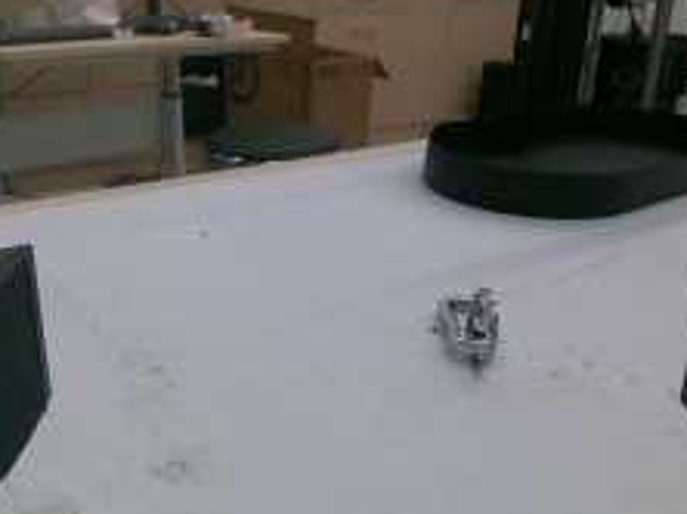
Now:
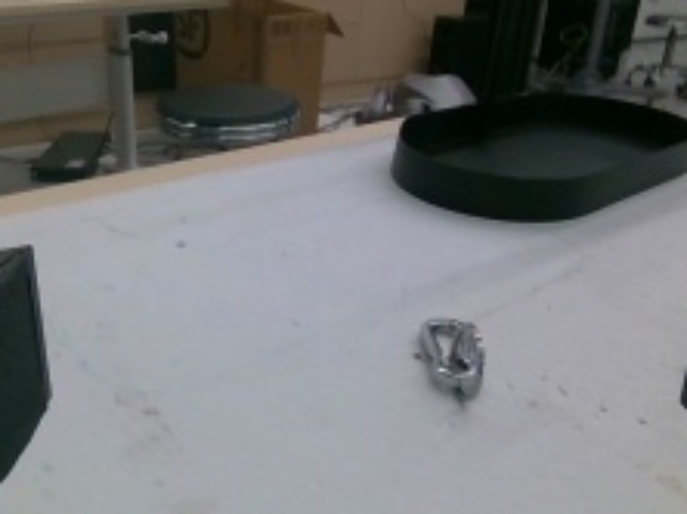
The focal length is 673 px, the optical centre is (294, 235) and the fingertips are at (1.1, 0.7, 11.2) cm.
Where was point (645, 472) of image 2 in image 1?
[673, 438]
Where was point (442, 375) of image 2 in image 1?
[458, 344]
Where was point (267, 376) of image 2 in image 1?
[277, 343]
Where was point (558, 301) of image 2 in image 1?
[588, 287]
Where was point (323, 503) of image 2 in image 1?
[322, 453]
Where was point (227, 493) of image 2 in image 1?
[224, 442]
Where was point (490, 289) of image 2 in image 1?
[516, 275]
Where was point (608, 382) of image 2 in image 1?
[637, 357]
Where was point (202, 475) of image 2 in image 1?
[201, 425]
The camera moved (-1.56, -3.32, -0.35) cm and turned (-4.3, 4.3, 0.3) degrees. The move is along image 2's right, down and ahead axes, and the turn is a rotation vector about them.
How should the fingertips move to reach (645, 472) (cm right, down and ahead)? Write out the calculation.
Same point in image 1: (673, 438)
Lens distortion: small
Without the rotation = (673, 438) rotated by (4.3, -4.3, -0.3) degrees = (604, 376)
Disparity in y = 376 - 472 = -96 px
Pixels from centre = 376 - 235 = 141 px
Depth = (focal length * move down - pixels from centre * move ahead) / disparity = (673 * (-3.32) - 141 * (-0.35)) / (-96) = (-2234.36 - (-49.35)) / (-96) = -2185.01 / (-96) = 22.8 cm
Right of the camera ~ 12.1 cm
Down from the camera ~ 8.1 cm
Offset = (right, down, depth) - fingertips = (12.1, 8.1, 22.8) - (1.1, 0.7, 11.2) = (11.0, 7.4, 11.6) cm
Between the fingers? no
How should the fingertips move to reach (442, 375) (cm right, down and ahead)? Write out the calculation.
Same point in image 1: (458, 344)
Lens distortion: small
Without the rotation = (458, 344) rotated by (4.3, -4.3, -0.3) degrees = (405, 291)
Disparity in y = 291 - 375 = -84 px
Pixels from centre = 291 - 235 = 56 px
Depth = (focal length * move down - pixels from centre * move ahead) / disparity = (673 * (-3.32) - 56 * (-0.35)) / (-84) = (-2234.36 - (-19.6)) / (-84) = -2214.76 / (-84) = 26.4 cm
Right of the camera = (x - centre x) * depth / focal length = (442 - 294) * 26.4 / 673 = 5.8 cm
Down from the camera = (y - centre y) * depth / focal length = (375 - 235) * 26.4 / 673 = 5.5 cm
Offset = (right, down, depth) - fingertips = (5.8, 5.5, 26.4) - (1.1, 0.7, 11.2) = (4.7, 4.8, 15.2) cm
Between the fingers? no
